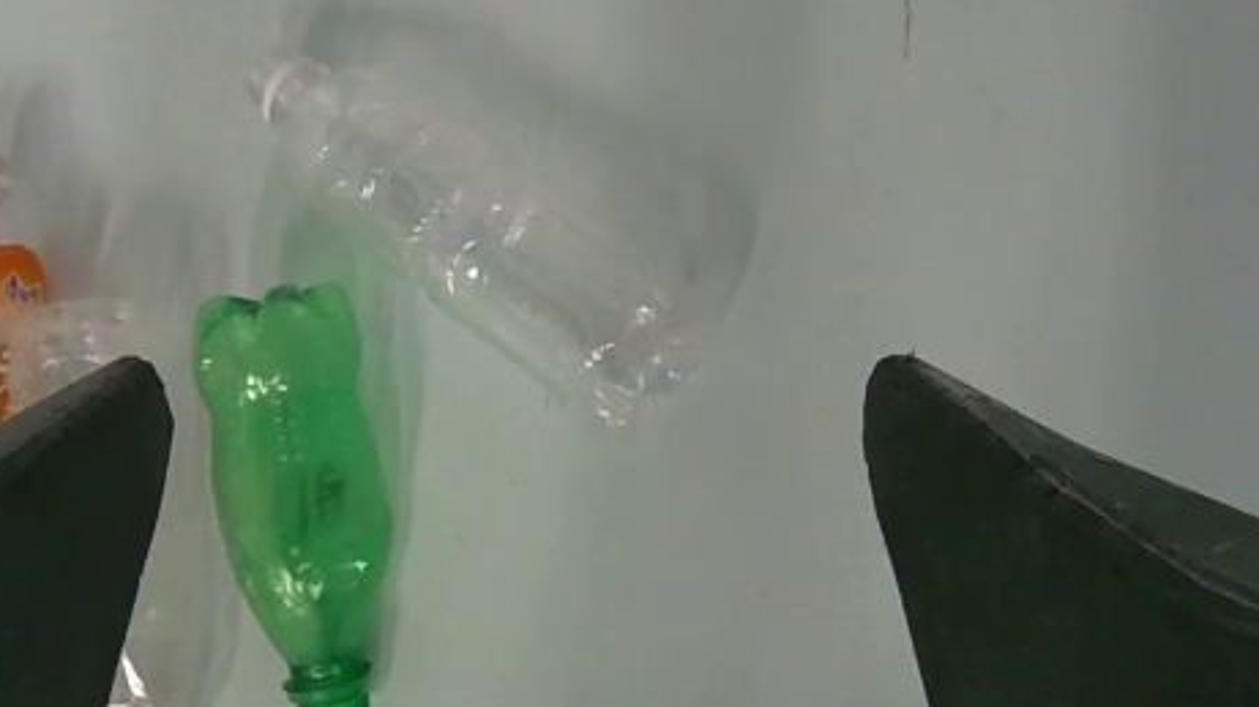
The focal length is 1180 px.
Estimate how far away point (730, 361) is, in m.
0.43
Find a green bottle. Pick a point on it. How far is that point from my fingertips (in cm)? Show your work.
Where the fingertips would meet: pixel (509, 375), depth ≈ 14.9 cm
Green bottle: pixel (299, 470), depth ≈ 41.4 cm
Forward = object depth − fingertip depth = 41.4 − 14.9 = 26.5 cm
Right of the fingertips ≈ -7.5 cm
Down from the fingertips ≈ 6.6 cm
Straight-line distance = √(forward² + right² + down²) = √(26.5² + (-7.5)² + 6.6²) = 28.3 cm
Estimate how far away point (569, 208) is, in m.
0.46
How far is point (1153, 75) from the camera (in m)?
0.42
